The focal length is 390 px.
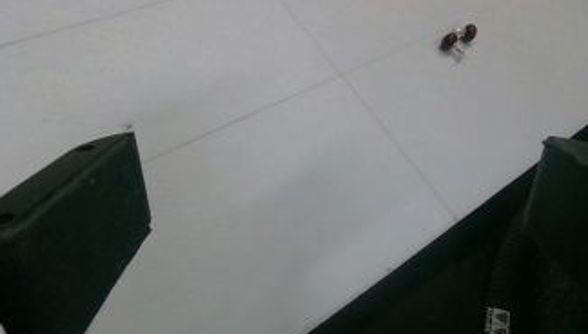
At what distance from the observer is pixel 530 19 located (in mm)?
291

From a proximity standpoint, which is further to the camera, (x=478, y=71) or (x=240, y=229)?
(x=478, y=71)

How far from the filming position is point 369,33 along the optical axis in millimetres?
252

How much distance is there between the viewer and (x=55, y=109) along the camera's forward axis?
0.190 metres

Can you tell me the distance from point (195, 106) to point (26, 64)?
8.4 cm

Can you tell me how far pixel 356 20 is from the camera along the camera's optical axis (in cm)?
25.5

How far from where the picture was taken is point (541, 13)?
297 millimetres

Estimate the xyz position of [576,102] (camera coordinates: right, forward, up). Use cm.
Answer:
(19.1, 25.9, 4.4)

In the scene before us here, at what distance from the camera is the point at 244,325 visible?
158mm

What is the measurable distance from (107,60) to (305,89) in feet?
0.343

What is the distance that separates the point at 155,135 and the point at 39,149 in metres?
0.050

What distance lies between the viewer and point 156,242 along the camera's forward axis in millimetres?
168

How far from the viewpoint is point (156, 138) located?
7.53 inches

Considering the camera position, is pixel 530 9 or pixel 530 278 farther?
pixel 530 9

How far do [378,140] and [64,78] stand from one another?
16.2 centimetres

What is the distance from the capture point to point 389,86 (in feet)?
0.765

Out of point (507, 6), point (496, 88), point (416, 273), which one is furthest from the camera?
point (507, 6)

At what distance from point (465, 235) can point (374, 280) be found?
62 mm

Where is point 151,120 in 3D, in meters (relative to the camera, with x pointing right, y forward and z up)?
(-0.069, 0.196, 0.022)

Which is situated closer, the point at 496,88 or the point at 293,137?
the point at 293,137

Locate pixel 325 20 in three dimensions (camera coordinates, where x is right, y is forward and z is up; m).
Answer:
(0.020, 0.251, 0.092)

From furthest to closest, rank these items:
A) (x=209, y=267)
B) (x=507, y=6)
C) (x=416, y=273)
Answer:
(x=507, y=6) → (x=416, y=273) → (x=209, y=267)

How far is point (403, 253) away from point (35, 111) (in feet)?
0.609
